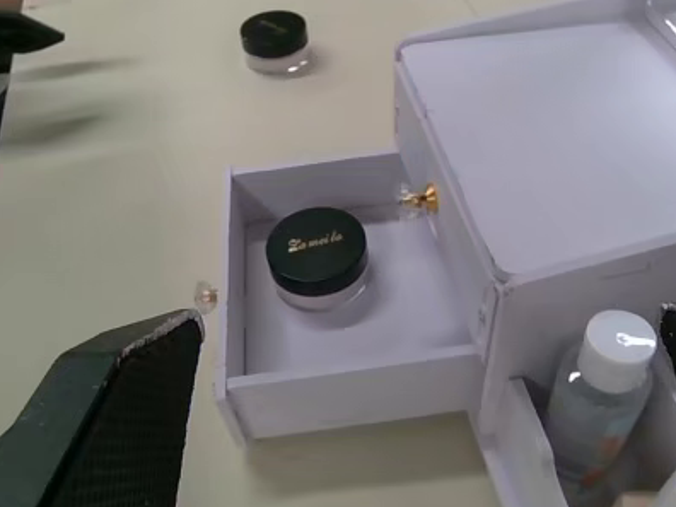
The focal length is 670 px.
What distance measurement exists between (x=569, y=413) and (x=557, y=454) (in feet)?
0.094

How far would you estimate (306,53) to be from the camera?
0.578 meters

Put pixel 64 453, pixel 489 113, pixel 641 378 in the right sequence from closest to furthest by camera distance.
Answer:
pixel 64 453
pixel 641 378
pixel 489 113

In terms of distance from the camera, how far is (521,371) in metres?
0.272

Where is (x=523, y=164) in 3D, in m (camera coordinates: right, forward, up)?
(0.081, 0.289, 0.039)

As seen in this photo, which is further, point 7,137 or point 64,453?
point 7,137

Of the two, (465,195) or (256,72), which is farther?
(256,72)

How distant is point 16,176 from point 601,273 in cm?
42.5

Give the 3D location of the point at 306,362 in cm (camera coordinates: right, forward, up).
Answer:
(-1.6, 35.1, -5.7)

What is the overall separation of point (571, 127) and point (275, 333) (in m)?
0.184

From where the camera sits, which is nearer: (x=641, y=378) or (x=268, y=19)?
(x=641, y=378)

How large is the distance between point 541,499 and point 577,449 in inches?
0.95

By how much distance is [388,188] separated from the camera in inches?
15.62

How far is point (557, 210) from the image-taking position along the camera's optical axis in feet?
0.878

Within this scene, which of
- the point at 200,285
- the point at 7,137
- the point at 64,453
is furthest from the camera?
the point at 7,137

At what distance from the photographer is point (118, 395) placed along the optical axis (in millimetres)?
72

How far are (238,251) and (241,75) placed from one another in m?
0.234

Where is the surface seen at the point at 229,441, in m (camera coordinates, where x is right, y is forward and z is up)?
(-0.055, 0.344, -0.096)

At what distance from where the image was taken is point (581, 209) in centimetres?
26.8

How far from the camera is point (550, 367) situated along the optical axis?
0.272 meters

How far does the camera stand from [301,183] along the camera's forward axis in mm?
392

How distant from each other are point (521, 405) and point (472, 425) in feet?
0.271

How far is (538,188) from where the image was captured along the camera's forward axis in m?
0.278
